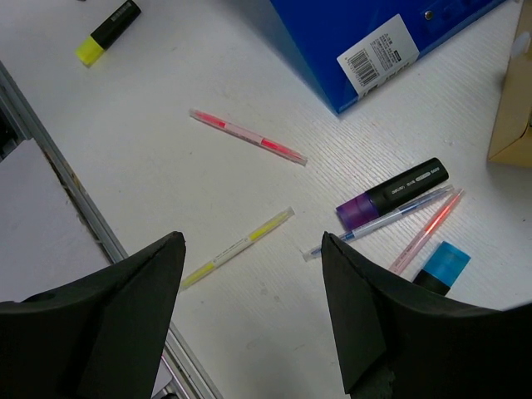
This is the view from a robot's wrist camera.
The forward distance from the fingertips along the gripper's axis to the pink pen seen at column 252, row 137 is 202 mm.
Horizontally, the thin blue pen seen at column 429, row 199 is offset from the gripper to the right.
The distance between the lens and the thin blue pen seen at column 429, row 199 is 303 mm.
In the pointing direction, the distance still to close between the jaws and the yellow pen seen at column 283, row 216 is 122 mm.
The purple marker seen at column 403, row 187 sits 301 mm from the camera.
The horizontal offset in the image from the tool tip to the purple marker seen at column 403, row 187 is 133 mm right.
